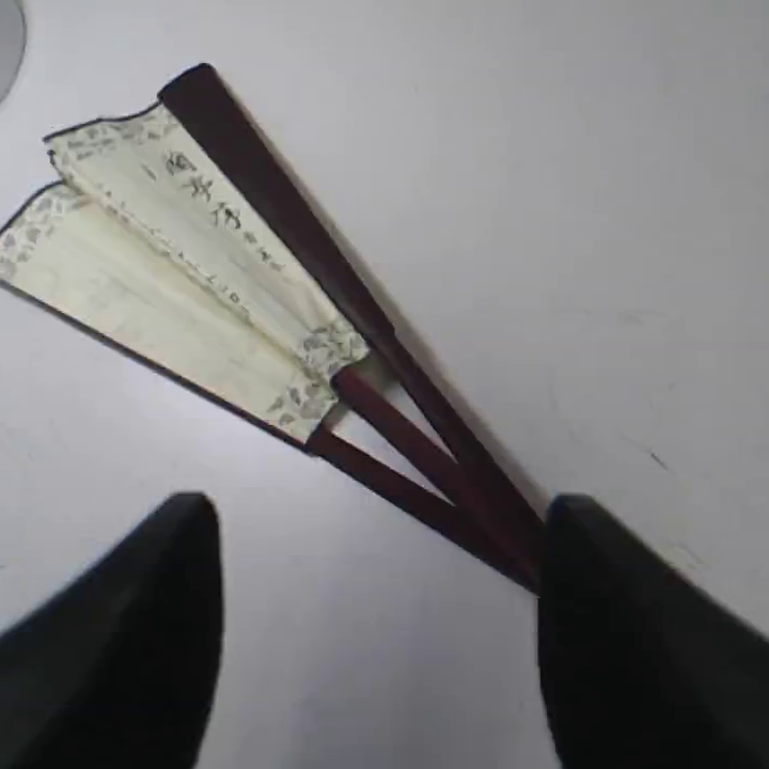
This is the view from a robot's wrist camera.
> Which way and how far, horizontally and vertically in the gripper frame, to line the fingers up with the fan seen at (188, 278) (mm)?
Move 85 mm to the left and 55 mm down.
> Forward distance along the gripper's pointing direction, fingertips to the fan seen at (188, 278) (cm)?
Roughly 31.4 cm.
